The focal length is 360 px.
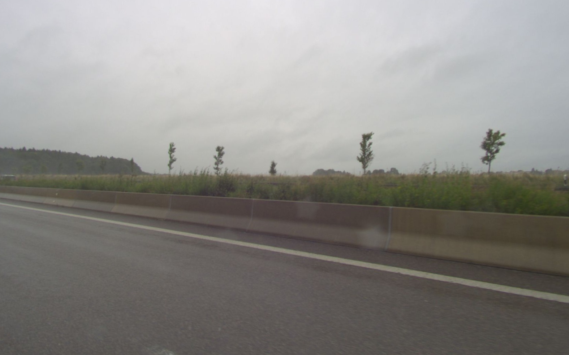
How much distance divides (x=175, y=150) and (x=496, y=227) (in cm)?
5049

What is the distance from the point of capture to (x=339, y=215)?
7535 mm

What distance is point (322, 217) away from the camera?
781 cm

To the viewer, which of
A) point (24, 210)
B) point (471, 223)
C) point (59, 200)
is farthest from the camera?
point (59, 200)

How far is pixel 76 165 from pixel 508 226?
255 feet

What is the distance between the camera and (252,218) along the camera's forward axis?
9059 mm

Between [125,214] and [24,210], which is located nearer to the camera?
[125,214]

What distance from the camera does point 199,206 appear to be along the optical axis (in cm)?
1026

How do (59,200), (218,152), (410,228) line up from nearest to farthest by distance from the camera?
(410,228) < (59,200) < (218,152)

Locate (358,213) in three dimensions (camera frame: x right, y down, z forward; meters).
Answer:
(1.47, 0.69, 7.32)

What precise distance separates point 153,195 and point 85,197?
5.20m

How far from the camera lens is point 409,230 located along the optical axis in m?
6.70

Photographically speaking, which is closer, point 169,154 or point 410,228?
point 410,228

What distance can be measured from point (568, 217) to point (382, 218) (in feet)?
8.81

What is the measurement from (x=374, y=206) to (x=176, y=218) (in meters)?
5.96

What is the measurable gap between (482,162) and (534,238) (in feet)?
81.1

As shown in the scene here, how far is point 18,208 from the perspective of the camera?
1604 centimetres

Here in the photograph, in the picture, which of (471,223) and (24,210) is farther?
(24,210)

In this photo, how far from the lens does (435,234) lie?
6.47 m

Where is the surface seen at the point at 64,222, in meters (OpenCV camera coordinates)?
(-6.95, 1.38, 10.93)

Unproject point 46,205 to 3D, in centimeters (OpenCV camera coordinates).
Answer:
(-1167, 132, 1688)

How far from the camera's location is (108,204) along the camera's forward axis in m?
13.4

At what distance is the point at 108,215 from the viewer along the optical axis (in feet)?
42.4
